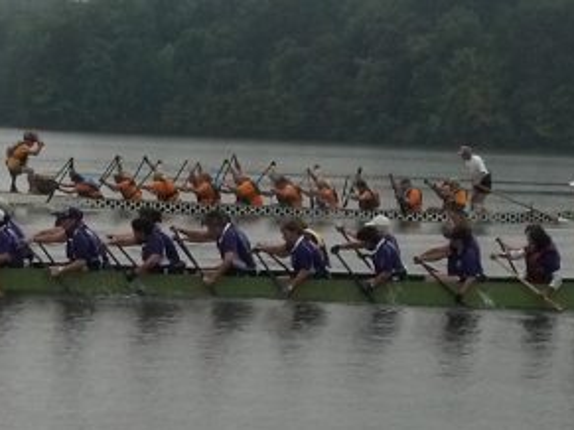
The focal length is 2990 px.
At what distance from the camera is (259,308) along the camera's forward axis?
27312 millimetres

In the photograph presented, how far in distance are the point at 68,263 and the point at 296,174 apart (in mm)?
51126

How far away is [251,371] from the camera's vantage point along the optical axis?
74.6 ft

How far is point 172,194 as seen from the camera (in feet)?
154

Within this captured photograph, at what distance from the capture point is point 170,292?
91.1 ft

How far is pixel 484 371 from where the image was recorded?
23.2 metres

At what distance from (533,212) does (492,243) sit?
5.87 metres

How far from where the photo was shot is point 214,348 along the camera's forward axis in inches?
951

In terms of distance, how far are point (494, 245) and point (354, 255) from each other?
5.72m

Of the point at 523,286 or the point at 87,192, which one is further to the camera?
the point at 87,192

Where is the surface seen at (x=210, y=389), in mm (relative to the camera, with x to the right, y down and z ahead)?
(-555, 1258, 21577)

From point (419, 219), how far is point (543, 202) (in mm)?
14927

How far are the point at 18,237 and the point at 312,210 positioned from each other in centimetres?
2131

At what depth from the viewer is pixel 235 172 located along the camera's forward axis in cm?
5028

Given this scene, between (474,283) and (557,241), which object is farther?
(557,241)

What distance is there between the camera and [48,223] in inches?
1760

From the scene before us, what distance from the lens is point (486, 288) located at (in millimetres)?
27504

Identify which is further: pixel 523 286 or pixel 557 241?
pixel 557 241

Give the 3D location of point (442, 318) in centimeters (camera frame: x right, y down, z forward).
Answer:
(141, 93, 2700)

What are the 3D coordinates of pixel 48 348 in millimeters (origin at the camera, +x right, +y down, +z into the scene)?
(-1885, 1052, 23636)

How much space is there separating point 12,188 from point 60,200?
94 centimetres
